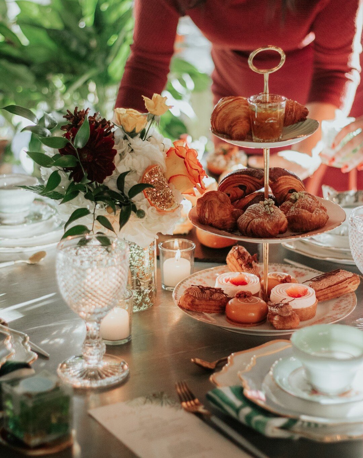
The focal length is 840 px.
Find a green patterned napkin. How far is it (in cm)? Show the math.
Position in the image: (250, 412)
Endpoints: (208, 391), (298, 436)
Size in pixels = √((298 − 208)² + (436 − 391)²) = 101 px
Real size ≈ 11.5 cm
Depth = focal length × real size ÷ size in pixels = 840 × 11.5 ÷ 101 = 95.6 cm
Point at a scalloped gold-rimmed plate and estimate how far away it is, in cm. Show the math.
Position in the image: (285, 237)
Endpoints: (193, 224), (344, 220)
Size in pixels = √((344 − 193)² + (224 − 220)²) = 151 px
Real size ≈ 21.2 cm
Depth = focal length × real size ÷ size in pixels = 840 × 21.2 ÷ 151 = 117.9 cm
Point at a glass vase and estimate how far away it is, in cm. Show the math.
Position in the image: (142, 276)
Endpoints: (140, 246), (142, 309)
Size in pixels = √((142 − 140)² + (309 − 246)²) = 63 px
Real size ≈ 9.5 cm
Depth = focal length × real size ÷ size in pixels = 840 × 9.5 ÷ 63 = 126.7 cm
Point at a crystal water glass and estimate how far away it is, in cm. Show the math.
Position in the image: (91, 303)
Endpoints: (90, 234), (93, 387)
Size in pixels = √((93 − 90)² + (387 − 234)²) = 153 px
Real size ≈ 19.3 cm
Depth = focal length × real size ÷ size in pixels = 840 × 19.3 ÷ 153 = 106.0 cm
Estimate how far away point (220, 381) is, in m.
1.025
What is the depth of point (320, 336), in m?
1.006
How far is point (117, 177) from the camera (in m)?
1.175
